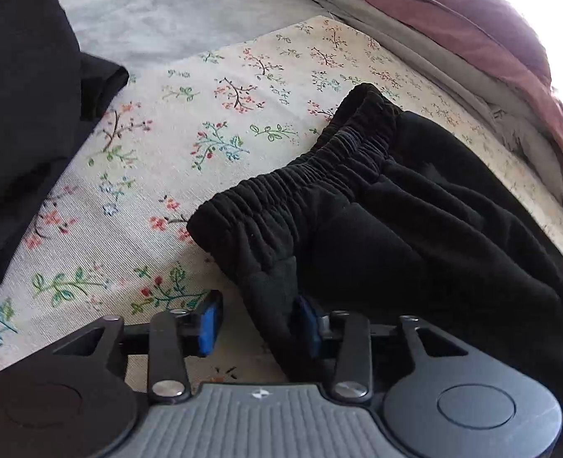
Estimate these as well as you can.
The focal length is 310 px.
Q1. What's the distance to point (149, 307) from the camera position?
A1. 14.6 centimeters.

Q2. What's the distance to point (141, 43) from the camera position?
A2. 27.2 centimeters.

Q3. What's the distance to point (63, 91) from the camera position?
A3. 15.2 centimeters.

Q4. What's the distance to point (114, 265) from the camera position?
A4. 15.0 centimeters.

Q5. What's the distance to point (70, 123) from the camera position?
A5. 15.4 centimeters.

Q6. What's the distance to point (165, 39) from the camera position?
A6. 29.3 centimeters.

